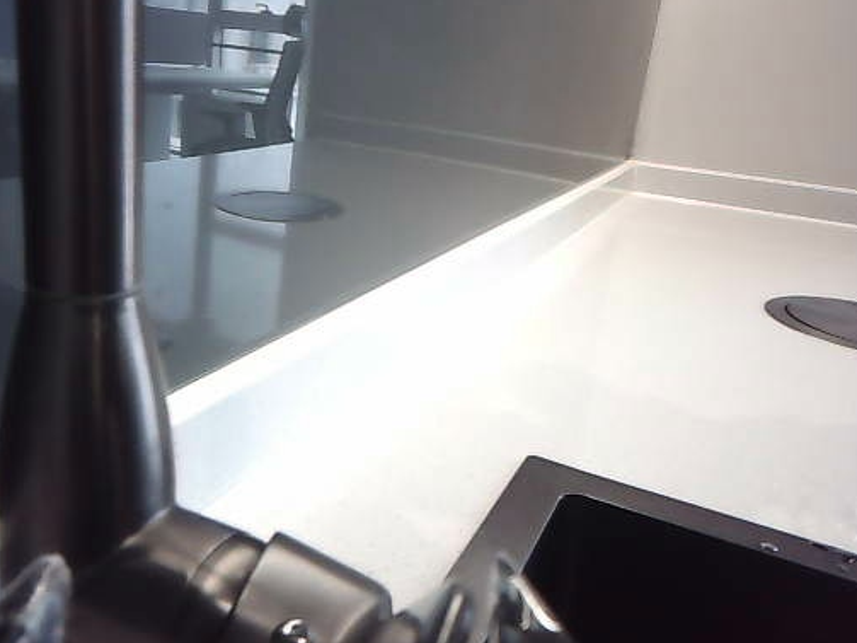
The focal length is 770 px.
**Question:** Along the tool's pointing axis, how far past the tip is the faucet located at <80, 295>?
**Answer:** Estimated 7.3 centimetres.

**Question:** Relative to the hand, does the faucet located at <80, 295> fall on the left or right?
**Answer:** That's left.

